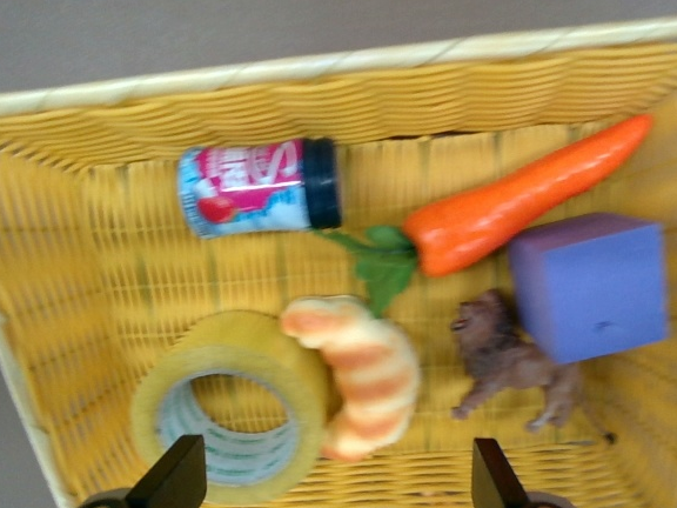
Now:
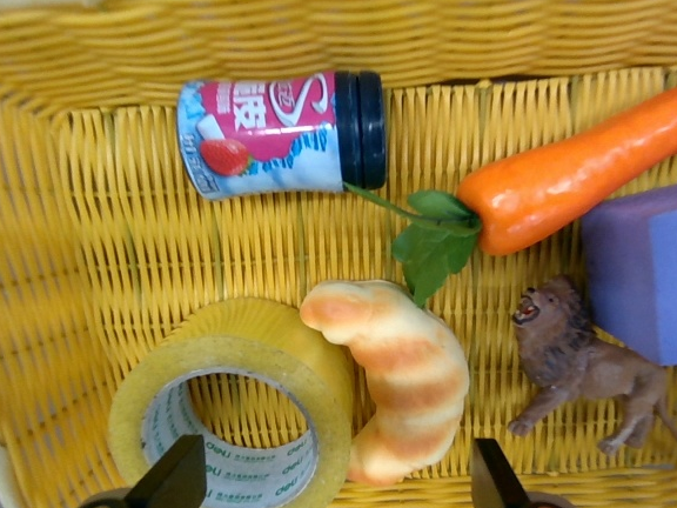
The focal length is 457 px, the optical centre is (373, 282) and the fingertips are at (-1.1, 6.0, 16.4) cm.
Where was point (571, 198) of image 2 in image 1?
[488, 234]
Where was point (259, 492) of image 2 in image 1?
[251, 467]
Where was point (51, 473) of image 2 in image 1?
[83, 454]
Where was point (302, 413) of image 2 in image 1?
[283, 404]
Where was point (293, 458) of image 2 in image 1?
[279, 440]
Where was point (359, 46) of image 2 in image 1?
[319, 119]
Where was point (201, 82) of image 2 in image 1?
[196, 151]
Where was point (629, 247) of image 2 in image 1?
[535, 272]
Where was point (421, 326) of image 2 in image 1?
[376, 333]
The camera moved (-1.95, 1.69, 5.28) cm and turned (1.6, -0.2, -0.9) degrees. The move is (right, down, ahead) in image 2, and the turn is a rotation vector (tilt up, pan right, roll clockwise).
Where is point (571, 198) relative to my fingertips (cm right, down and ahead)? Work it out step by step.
In image 1: (488, 234)
Lens distortion: small
Corrected for the turn = (488, 234) rotated by (-1.6, 0.2, 0.9) degrees = (490, 249)
Shift in x = 490 - 571 = -81 px
Pixels from centre = 490 - 373 = 117 px
Depth = (focal length · move right - pixels from centre · move ahead) / shift = (457 · (-1.95) - 117 · 5.28) / (-81) = (-891.15 - 617.76) / (-81) = -1508.91 / (-81) = 18.6 cm
Right of the camera ≈ 8.2 cm
Down from the camera ≈ -3.5 cm
From the fingertips = (right, down, depth) - fingertips = (8.2, -3.5, 18.6) - (-1.1, 6.0, 16.4) = (9.3, -9.5, 2.2) cm
Between the fingers? no
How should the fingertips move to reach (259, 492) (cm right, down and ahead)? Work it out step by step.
In image 1: (251, 467)
Lens distortion: small
Corrected for the turn = (251, 467) rotated by (-1.6, 0.2, 0.9) degrees = (248, 480)
Shift in y = 480 - 492 = -12 px
Pixels from centre = 480 - 282 = 198 px
Depth = (focal length · move down - pixels from centre · move ahead) / shift = (457 · 1.69 - 198 · 5.28) / (-12) = (772.33 - 1045.44) / (-12) = -273.11 / (-12) = 22.8 cm
Right of the camera = (x - centre x) · depth / focal length = (259 - 373) · 22.8 / 457 = -5.7 cm
Down from the camera = (y - centre y) · depth / focal length = (492 - 282) · 22.8 / 457 = 10.5 cm
From the fingertips = (right, down, depth) - fingertips = (-5.7, 10.5, 22.8) - (-1.1, 6.0, 16.4) = (-4.6, 4.5, 6.4) cm
Between the fingers? no
